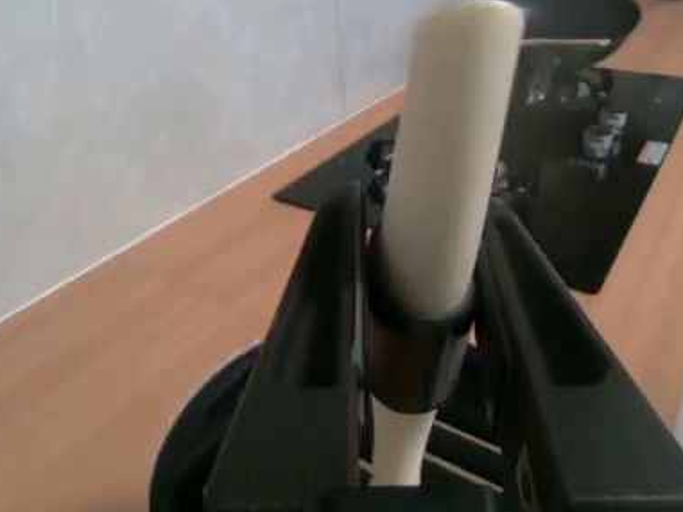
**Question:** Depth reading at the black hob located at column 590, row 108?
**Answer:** 92.1 cm

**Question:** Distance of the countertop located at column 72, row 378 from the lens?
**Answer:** 53.6 cm

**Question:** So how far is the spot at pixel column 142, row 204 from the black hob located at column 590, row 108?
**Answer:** 70.0 cm

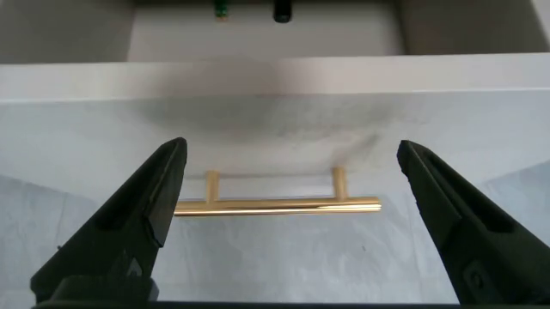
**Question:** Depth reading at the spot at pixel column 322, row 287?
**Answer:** 59.7 cm

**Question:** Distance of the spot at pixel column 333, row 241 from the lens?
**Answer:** 62.6 cm

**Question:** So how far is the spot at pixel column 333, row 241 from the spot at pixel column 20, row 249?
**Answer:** 72.2 cm

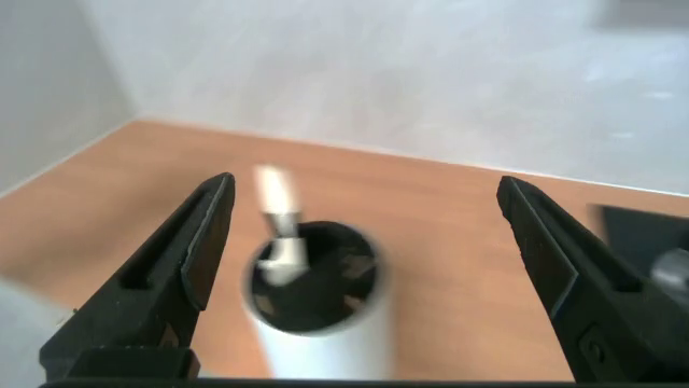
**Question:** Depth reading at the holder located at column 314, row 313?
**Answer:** 34.5 cm

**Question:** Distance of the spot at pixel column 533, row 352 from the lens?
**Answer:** 48.7 cm

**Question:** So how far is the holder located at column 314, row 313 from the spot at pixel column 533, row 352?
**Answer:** 34.2 cm

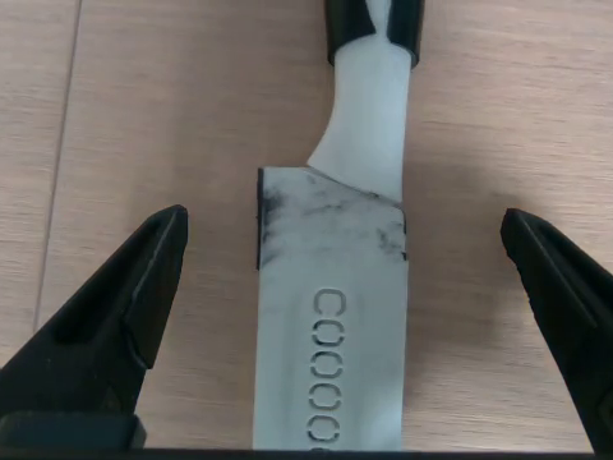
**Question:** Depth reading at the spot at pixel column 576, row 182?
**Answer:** 14.9 cm

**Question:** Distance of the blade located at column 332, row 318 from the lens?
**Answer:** 11.6 cm

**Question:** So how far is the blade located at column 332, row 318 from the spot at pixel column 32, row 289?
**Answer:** 10.5 cm

